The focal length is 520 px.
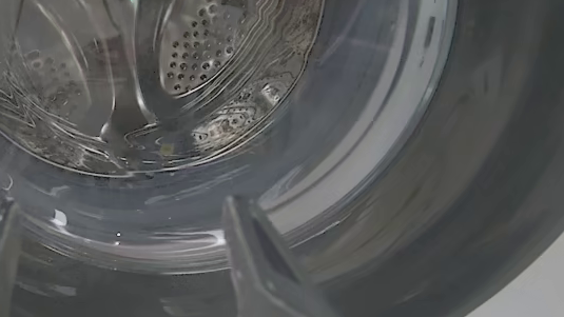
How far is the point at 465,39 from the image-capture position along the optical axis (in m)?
0.34

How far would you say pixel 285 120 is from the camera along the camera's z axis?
415mm

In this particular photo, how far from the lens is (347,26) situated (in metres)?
0.39

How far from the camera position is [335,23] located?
1.273 ft

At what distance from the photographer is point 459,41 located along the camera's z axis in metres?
0.34

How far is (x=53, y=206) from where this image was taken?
356 millimetres
